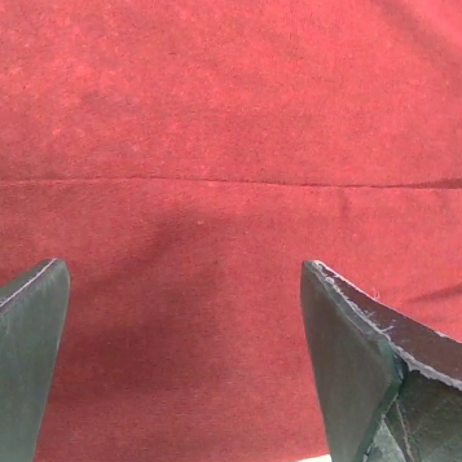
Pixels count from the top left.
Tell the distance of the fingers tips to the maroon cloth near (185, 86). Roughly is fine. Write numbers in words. eight centimetres
